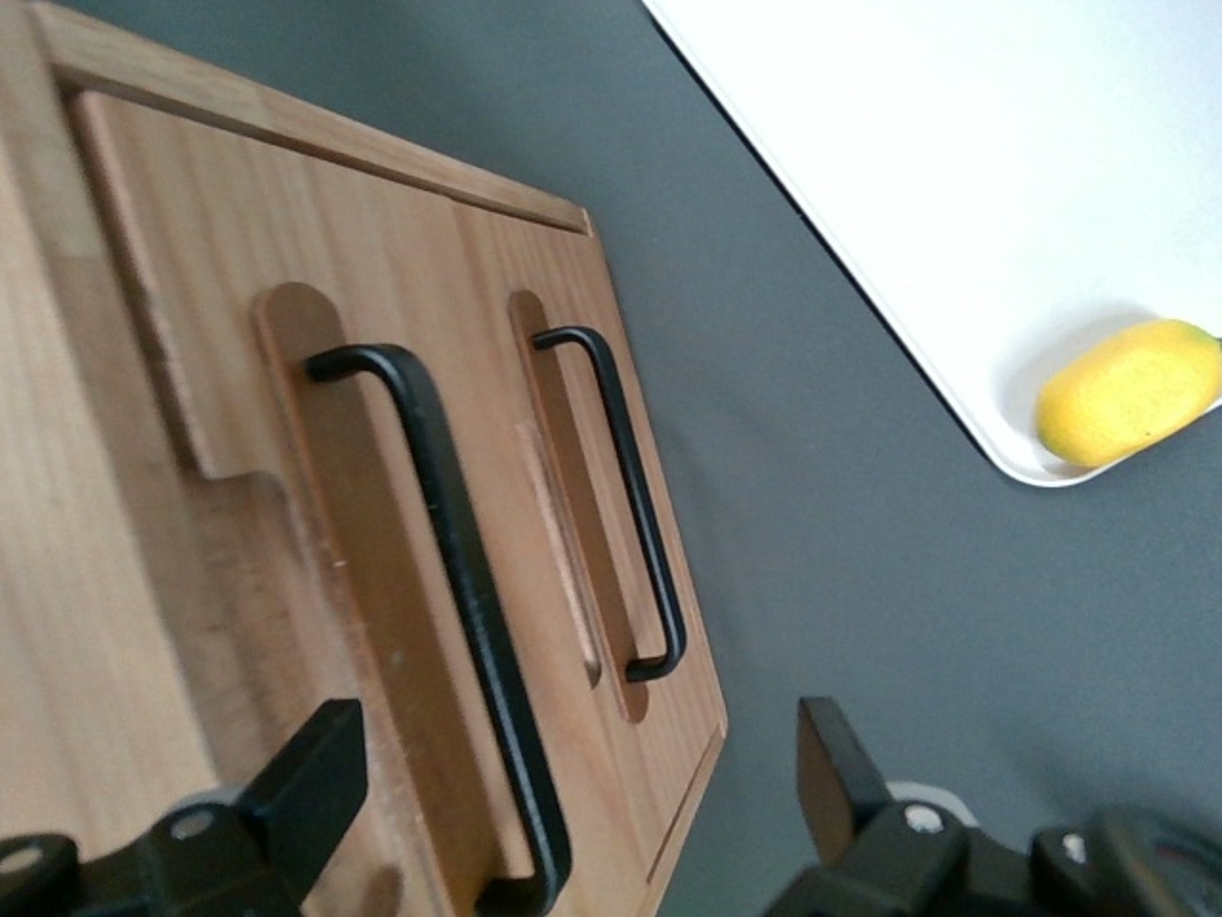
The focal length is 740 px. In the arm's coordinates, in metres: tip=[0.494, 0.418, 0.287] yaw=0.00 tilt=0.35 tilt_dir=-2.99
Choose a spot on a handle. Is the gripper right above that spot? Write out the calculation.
Handle: pixel (541, 807)
Going straight down, the gripper lands at: (783, 457)
Offset right in the image ≈ -0.026 m
Offset up in the image ≈ -0.051 m
Image right, in the arm's axes = (cos(yaw), sin(yaw)) = (cos(0.00), sin(0.00)) = (1.000, 0.000)
Image up, in the arm's axes = (-sin(yaw), cos(yaw)) = (0.000, 1.000)
Move = offset right × image right + offset up × image up = -0.026 × (1.000, 0.000) + (-0.051) × (0.000, 1.000) = (-0.026, -0.051) m
New position = tip + move = (0.494, 0.418) + (-0.026, -0.051) = (0.468, 0.367) m
Length of the move = √((-0.026)² + (-0.051)²) = 0.057 m
Lined up (within 0.02 m)? 0.057 ≥ 0.02, so no
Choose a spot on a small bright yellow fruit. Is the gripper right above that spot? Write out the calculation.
Small bright yellow fruit: pixel (1142, 383)
Going straight down, the gripper lands at: (783, 457)
Offset right in the image ≈ 0.167 m
Offset up in the image ≈ 0.049 m
Image right, in the arm's axes = (cos(yaw), sin(yaw)) = (cos(0.00), sin(0.00)) = (1.000, 0.000)
Image up, in the arm's axes = (-sin(yaw), cos(yaw)) = (0.000, 1.000)
Move = offset right × image right + offset up × image up = 0.167 × (1.000, 0.000) + 0.049 × (0.000, 1.000) = (0.167, 0.049) m
New position = tip + move = (0.494, 0.418) + (0.167, 0.049) = (0.661, 0.467) m
Length of the move = √(0.167² + 0.049²) = 0.174 m
Lined up (within 0.02 m)? 0.174 ≥ 0.02, so no
